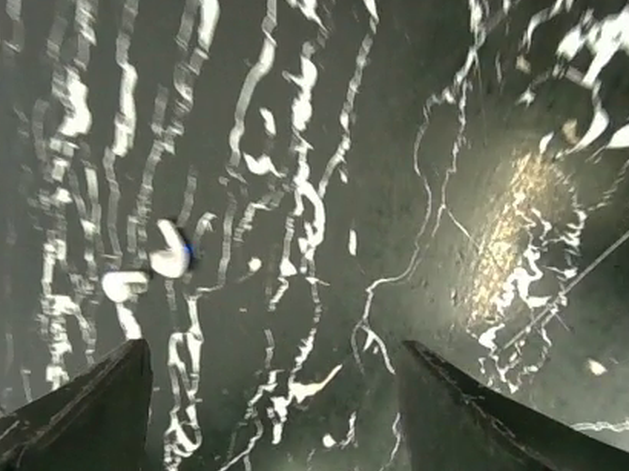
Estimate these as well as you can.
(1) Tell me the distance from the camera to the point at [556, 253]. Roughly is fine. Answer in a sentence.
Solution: The image puts the point at [556, 253] at a depth of 21cm.
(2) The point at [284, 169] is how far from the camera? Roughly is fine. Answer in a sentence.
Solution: The distance between the camera and the point at [284, 169] comes out to 28cm.
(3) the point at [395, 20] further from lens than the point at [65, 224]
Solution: No
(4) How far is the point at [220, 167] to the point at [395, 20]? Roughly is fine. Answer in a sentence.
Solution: A straight line from the point at [220, 167] to the point at [395, 20] would be 11cm long.
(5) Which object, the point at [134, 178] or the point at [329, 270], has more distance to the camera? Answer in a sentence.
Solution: When the point at [134, 178] and the point at [329, 270] are compared by camera distance, the farther is the point at [134, 178].
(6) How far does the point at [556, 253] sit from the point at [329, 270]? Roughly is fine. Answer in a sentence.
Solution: Taking depth into account, the point at [329, 270] and the point at [556, 253] are 10cm apart.
